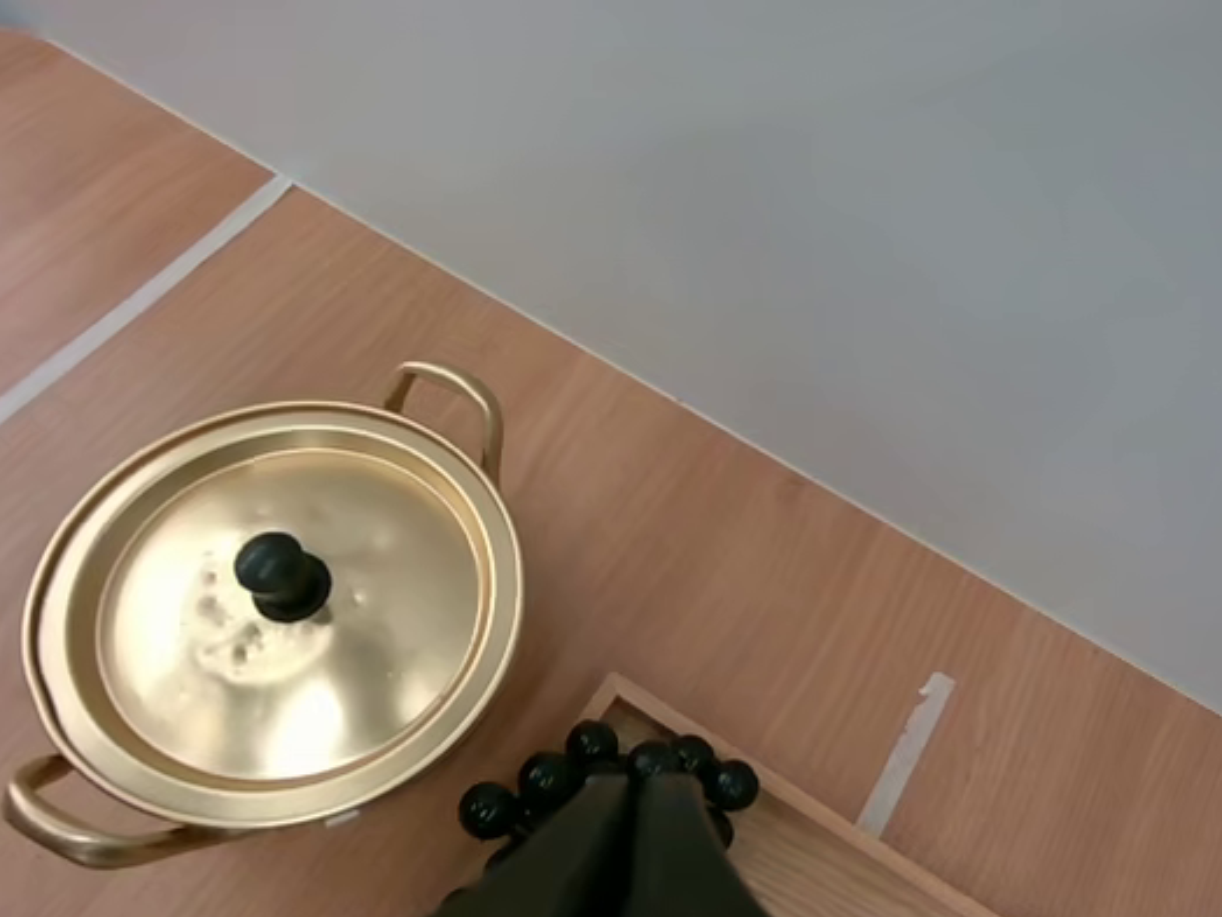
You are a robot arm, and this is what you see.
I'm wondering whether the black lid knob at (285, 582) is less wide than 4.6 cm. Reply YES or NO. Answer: YES
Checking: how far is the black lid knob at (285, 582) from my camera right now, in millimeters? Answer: Approximately 309 mm
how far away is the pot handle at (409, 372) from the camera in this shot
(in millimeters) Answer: Approximately 362 mm
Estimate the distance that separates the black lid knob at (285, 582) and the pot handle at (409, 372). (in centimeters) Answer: Approximately 10.2 cm
